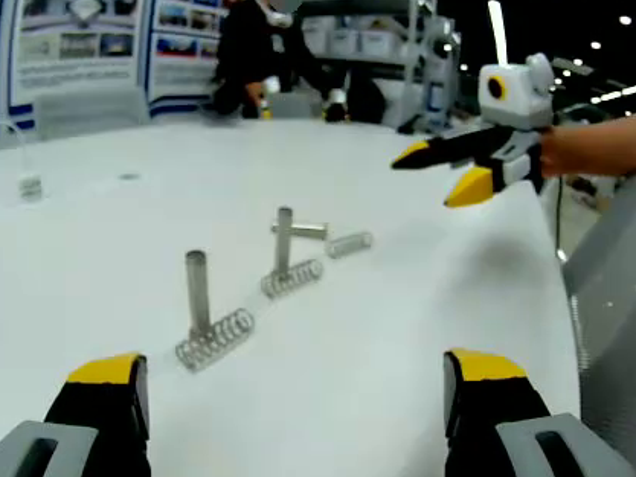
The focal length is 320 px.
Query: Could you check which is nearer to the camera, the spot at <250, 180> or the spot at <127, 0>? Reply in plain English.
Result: Checking the spot at <250, 180> against the spot at <127, 0>, the one with less depth is the spot at <250, 180>.
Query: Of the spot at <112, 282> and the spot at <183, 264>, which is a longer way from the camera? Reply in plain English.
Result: Of the pair the spot at <112, 282> and the spot at <183, 264>, the one farther out is the spot at <183, 264>.
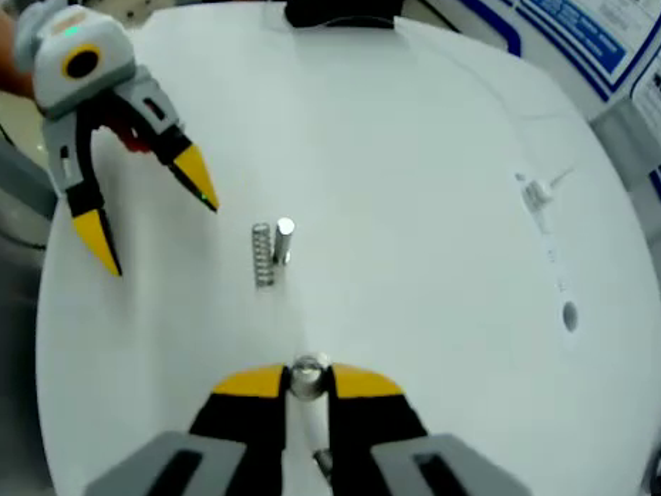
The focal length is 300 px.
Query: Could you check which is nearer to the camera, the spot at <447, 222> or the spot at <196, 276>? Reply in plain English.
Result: Checking the spot at <447, 222> against the spot at <196, 276>, the one with less depth is the spot at <196, 276>.
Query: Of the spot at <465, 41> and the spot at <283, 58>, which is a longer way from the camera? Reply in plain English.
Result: Of the pair the spot at <465, 41> and the spot at <283, 58>, the one farther out is the spot at <465, 41>.
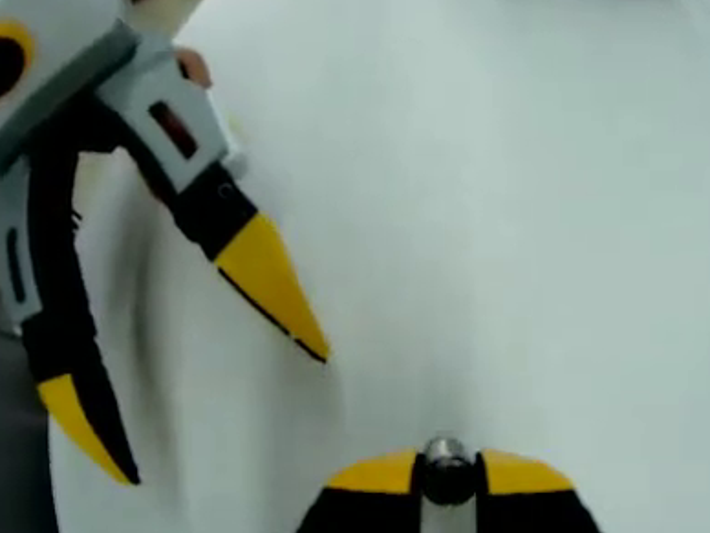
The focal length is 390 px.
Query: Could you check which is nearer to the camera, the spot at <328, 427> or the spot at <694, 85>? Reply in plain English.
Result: Checking the spot at <328, 427> against the spot at <694, 85>, the one with less depth is the spot at <328, 427>.
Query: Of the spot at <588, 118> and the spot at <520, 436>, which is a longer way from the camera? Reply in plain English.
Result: Of the pair the spot at <588, 118> and the spot at <520, 436>, the one farther out is the spot at <588, 118>.
